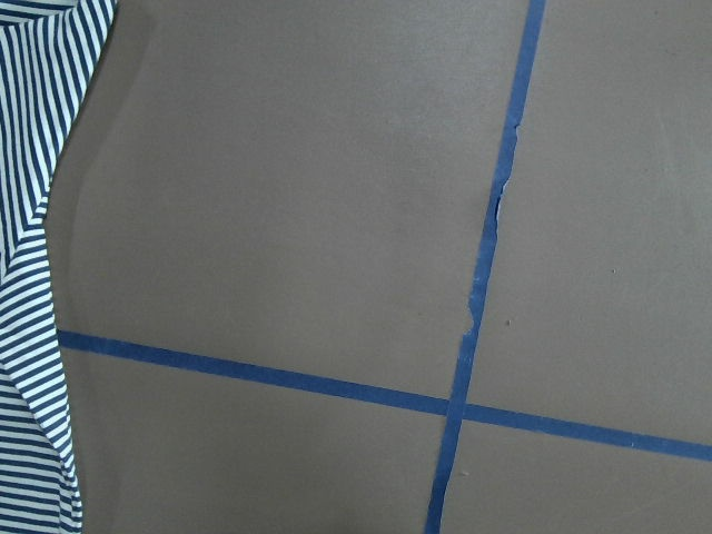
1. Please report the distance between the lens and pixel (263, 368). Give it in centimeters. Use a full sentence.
Relative to the camera, pixel (263, 368) sits at a depth of 30.2 cm.
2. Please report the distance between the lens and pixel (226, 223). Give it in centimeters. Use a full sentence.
Relative to the camera, pixel (226, 223) sits at a depth of 30.1 cm.
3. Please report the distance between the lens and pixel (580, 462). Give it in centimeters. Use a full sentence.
Relative to the camera, pixel (580, 462) sits at a depth of 31.5 cm.
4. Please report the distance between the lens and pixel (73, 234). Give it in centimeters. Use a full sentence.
Relative to the camera, pixel (73, 234) sits at a depth of 29.5 cm.
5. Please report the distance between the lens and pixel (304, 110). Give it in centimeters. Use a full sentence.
Relative to the camera, pixel (304, 110) sits at a depth of 30.5 cm.
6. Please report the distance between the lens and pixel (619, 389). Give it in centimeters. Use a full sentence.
Relative to the camera, pixel (619, 389) sits at a depth of 31.7 cm.
